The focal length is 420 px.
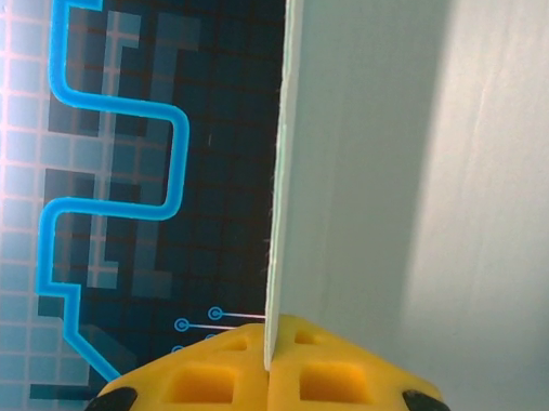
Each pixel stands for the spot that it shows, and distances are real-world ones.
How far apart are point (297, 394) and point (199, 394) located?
0.02m

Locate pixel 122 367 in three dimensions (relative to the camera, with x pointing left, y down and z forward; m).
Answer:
(0.187, 0.199, 0.519)

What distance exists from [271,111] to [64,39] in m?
0.23

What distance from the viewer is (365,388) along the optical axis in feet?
0.22

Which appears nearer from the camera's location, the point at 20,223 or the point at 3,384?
the point at 20,223

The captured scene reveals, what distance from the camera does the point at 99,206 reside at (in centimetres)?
47.1

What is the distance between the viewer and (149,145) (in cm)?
46.5

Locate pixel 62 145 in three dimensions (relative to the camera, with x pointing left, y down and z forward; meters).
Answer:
(0.232, -0.066, 0.450)

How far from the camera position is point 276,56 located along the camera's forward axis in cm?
46.5

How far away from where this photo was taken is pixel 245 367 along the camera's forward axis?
0.07m

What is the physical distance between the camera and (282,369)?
0.229ft

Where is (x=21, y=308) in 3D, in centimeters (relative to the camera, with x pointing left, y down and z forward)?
(29.4, 12.0, 48.2)

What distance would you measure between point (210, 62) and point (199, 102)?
0.148 feet

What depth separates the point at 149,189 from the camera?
476 mm

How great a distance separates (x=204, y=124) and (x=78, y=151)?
14.1 cm

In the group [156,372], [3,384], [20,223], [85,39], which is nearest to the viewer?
[156,372]

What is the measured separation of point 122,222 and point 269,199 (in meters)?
0.17

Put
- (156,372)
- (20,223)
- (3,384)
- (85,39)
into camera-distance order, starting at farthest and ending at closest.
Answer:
(3,384) > (20,223) > (85,39) > (156,372)

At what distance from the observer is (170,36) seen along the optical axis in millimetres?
443

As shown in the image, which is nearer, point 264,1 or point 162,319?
point 264,1

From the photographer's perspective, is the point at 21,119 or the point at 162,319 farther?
the point at 162,319

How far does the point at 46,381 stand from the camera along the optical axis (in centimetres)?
50.7
